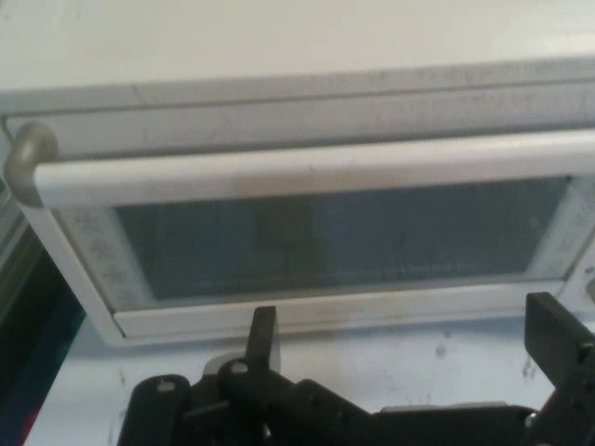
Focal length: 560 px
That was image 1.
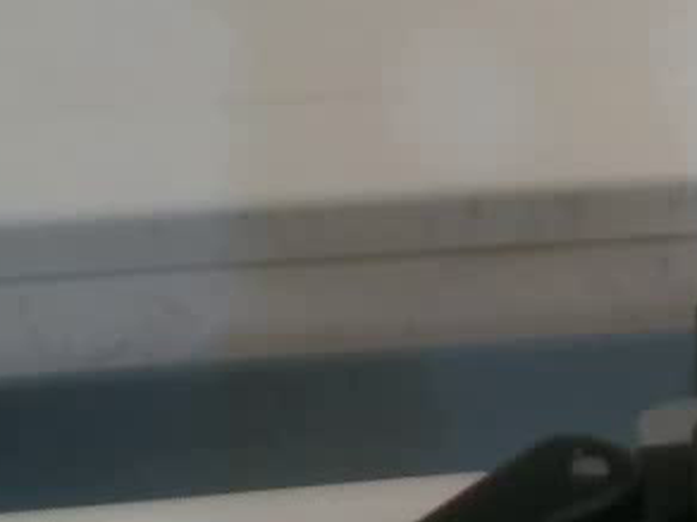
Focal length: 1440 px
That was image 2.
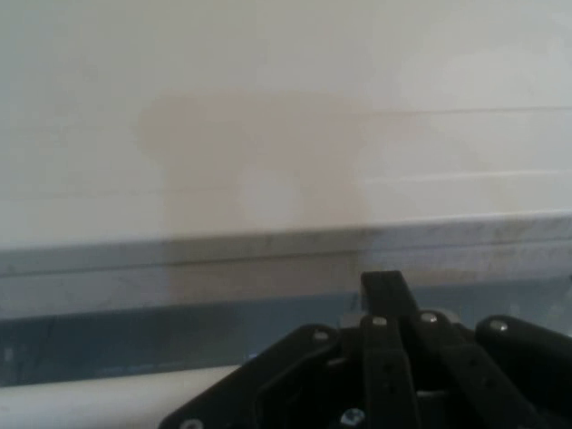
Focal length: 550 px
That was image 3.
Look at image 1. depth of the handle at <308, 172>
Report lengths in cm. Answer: 29.1
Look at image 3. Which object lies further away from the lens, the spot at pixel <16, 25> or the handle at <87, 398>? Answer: spot at pixel <16, 25>
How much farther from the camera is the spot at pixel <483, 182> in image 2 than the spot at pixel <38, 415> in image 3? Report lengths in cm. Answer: 6.5
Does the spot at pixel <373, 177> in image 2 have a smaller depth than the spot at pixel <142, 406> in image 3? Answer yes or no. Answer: No.
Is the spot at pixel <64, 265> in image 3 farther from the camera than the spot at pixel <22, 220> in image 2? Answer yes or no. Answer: No.
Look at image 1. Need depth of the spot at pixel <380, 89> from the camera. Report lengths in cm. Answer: 31.2
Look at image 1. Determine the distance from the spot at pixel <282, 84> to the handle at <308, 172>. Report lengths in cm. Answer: 5.3
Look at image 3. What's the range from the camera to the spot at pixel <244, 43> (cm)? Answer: 23.9
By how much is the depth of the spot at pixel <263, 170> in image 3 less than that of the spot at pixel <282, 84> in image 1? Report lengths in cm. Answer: 10.6
